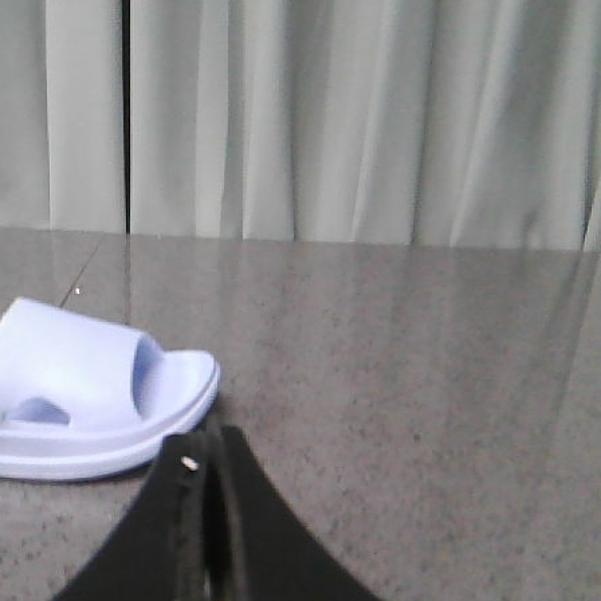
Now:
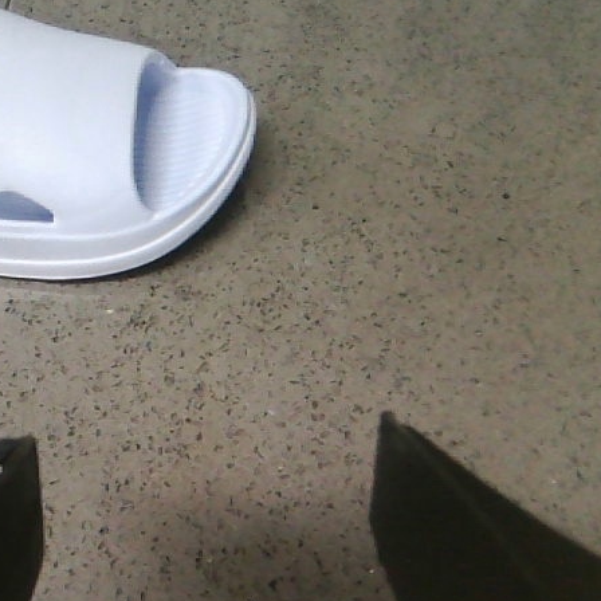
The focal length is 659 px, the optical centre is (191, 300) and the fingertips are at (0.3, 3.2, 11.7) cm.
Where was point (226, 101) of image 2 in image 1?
[198, 365]
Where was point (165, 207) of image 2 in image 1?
[154, 417]
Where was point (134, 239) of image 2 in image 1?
[130, 438]
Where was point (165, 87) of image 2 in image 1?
[155, 364]
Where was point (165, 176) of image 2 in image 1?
[154, 403]
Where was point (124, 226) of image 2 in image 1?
[122, 427]
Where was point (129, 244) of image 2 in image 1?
[125, 442]
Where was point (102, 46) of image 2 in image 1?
[114, 326]
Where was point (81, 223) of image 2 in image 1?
[90, 424]
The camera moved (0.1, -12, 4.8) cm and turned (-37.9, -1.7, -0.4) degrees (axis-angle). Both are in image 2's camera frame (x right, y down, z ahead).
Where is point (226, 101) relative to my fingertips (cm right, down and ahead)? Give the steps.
Match in image 1: (198, 365)
Lens distortion: small
With the camera's turn undone = (198, 365) rotated by (37.9, 1.7, 0.4) degrees = (223, -116)
Parallax in y = -116 − 101 = -217 px
Pixels from centre = -116 − 300 = -416 px
Depth = (focal length × move down − pixels from centre × move ahead) / parallax = (659 × (-12) − (-416) × 4.8) / (-217) = (-7908 − (-1996.8)) / (-217) = -5911.2 / (-217) = 27.2 cm
Right of the camera = (x − centre x) × depth / focal length = (226 − 191) × 27.2 / 659 = 1.4 cm
Down from the camera = (y − centre y) × depth / focal length = (101 − 300) × 27.2 / 659 = -8.2 cm
From the fingertips = (right, down, depth) − fingertips = (1.4, -8.2, 27.2) − (0.3, 3.2, 11.7) = (1.1, -11.4, 15.5) cm
If I closed now, would that point be between the fingertips? no
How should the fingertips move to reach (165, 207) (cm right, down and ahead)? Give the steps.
Match in image 1: (154, 417)
Lens distortion: small
With the camera's turn undone = (154, 417) rotated by (37.9, 1.7, 0.4) degrees = (172, -48)
Parallax in y = -48 − 207 = -255 px
Pixels from centre = -48 − 300 = -348 px
Depth = (focal length × move down − pixels from centre × move ahead) / parallax = (659 × (-12) − (-348) × 4.8) / (-255) = (-7908 − (-1670.4)) / (-255) = -6237.6 / (-255) = 24.5 cm
Right of the camera = (x − centre x) × depth / focal length = (165 − 191) × 24.5 / 659 = -1.0 cm
Down from the camera = (y − centre y) × depth / focal length = (207 − 300) × 24.5 / 659 = -3.5 cm
From the fingertips = (right, down, depth) − fingertips = (-1.0, -3.5, 24.5) − (0.3, 3.2, 11.7) = (-1.3, -6.7, 12.8) cm
If I closed now, would that point be between the fingertips? no
